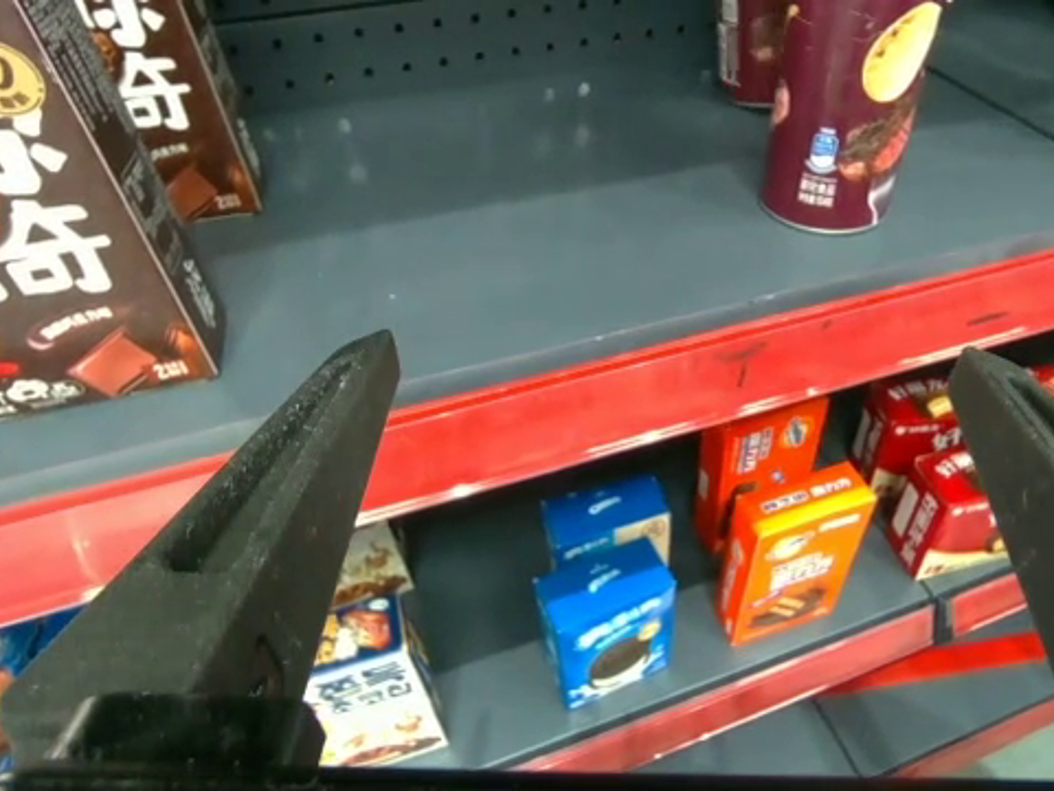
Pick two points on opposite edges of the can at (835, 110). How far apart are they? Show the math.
Actual size: about 6.3 cm
Edges: (776, 101), (912, 122)
Size in the image = sqrt((912 - 776)^2 + (122 - 101)^2) = 138 px
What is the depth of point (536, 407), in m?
0.287
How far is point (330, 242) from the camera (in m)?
0.350
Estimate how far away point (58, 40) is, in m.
0.199
